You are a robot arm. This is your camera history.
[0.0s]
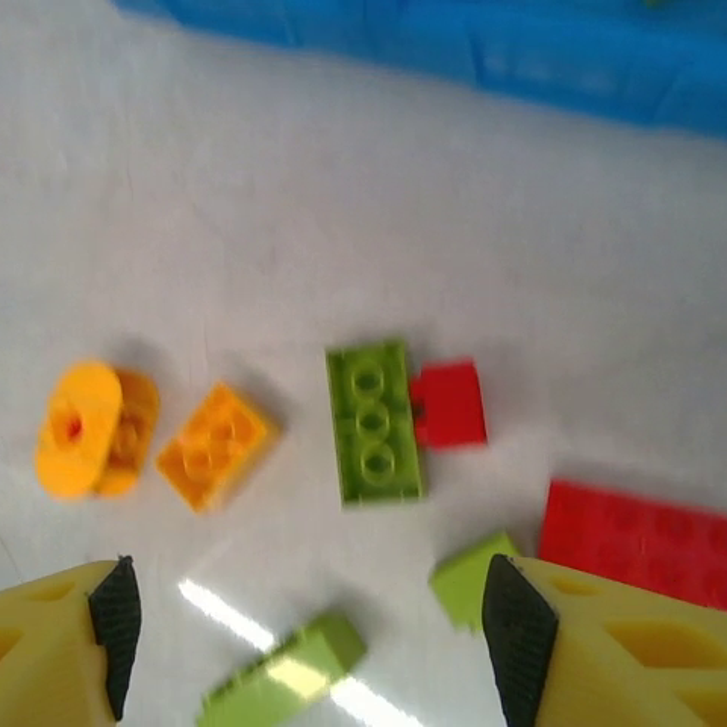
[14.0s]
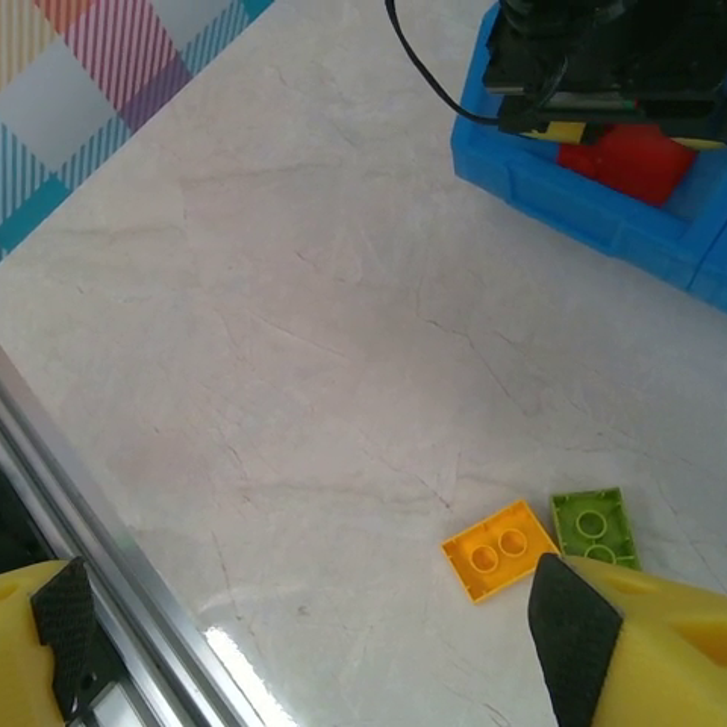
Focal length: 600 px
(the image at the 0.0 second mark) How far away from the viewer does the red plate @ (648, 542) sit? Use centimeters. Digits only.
19.7

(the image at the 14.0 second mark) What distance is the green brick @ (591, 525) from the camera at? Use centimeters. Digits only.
28.1

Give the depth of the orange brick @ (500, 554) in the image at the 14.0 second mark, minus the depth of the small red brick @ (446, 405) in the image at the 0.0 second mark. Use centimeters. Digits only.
7.4

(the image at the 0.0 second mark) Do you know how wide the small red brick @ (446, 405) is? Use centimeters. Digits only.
2.5

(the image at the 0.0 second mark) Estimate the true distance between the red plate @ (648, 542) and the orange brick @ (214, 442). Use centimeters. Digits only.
16.5

